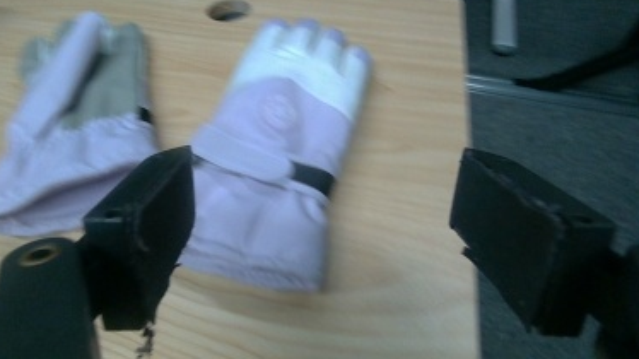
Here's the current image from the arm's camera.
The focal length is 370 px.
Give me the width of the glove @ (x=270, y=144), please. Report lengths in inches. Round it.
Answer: About 4 inches
